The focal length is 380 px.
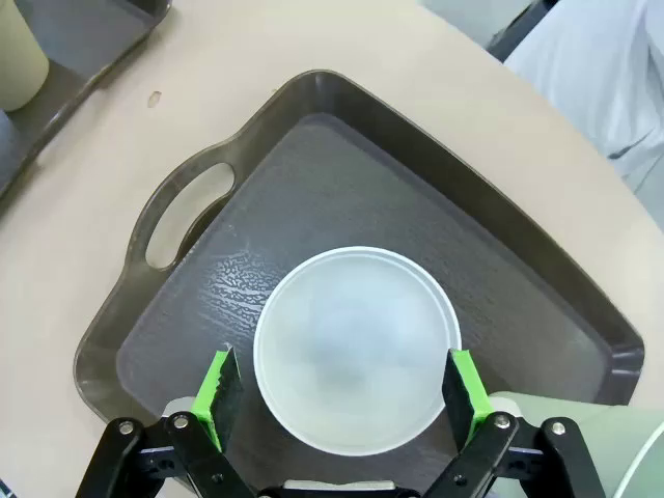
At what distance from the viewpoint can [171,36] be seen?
265 millimetres

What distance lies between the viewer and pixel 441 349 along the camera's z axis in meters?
0.21

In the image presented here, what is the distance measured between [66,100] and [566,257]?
1.409 feet

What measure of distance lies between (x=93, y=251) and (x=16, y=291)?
0.08 metres

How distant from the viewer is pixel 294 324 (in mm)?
200

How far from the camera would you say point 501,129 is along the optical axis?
29.2 centimetres

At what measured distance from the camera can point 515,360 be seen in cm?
25.8

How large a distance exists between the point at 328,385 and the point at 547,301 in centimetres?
19.0

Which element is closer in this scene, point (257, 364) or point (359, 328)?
point (257, 364)

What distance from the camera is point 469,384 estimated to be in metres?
0.11

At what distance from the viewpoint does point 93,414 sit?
0.706 feet

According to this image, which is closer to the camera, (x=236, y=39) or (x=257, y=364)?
(x=257, y=364)

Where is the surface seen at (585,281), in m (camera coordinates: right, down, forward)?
(0.201, 0.020, 0.256)

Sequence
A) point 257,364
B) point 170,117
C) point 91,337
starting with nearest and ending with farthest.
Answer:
point 257,364 < point 91,337 < point 170,117

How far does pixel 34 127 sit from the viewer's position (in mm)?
233

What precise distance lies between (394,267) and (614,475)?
0.504ft

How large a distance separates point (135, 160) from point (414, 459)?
0.975 ft

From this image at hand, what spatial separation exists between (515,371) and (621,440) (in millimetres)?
147

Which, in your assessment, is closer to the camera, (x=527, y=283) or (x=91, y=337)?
(x=91, y=337)

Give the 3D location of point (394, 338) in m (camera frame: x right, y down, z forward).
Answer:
(0.034, 0.048, 0.215)

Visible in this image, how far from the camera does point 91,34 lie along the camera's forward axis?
25.0 centimetres

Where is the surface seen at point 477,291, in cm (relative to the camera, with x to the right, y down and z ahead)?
(10.3, 2.5, 26.1)

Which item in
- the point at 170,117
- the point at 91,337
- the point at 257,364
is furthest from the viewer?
the point at 170,117
